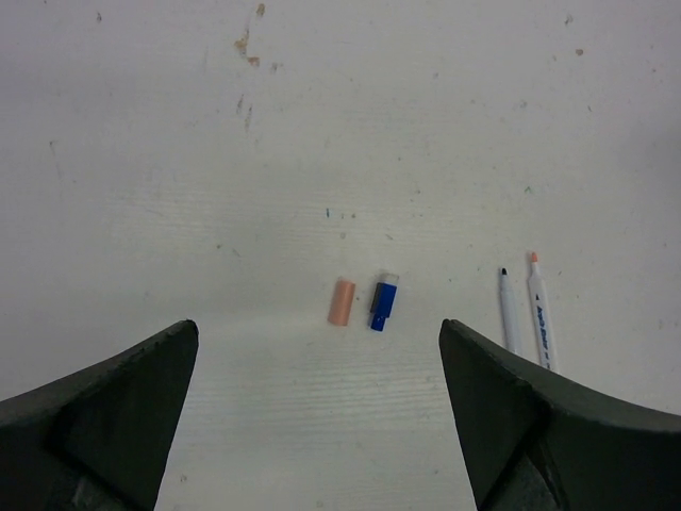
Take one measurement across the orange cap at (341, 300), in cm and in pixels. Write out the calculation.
Real size ≈ 3.3 cm
Edges: (336, 325), (347, 280)
Size in the image = √((347 − 336)² + (325 − 280)²) = 46 px
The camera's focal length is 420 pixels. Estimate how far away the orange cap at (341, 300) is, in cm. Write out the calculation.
Depth = focal length × real size ÷ size in the image = 420 × 3.3 ÷ 46 = 30.1 cm
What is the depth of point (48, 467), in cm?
7.1
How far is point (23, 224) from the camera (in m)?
0.26
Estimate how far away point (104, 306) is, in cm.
26.5
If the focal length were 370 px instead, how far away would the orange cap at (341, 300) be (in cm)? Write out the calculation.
Depth = focal length × real size ÷ size in the image = 370 × 3.3 ÷ 46 = 26.5 cm
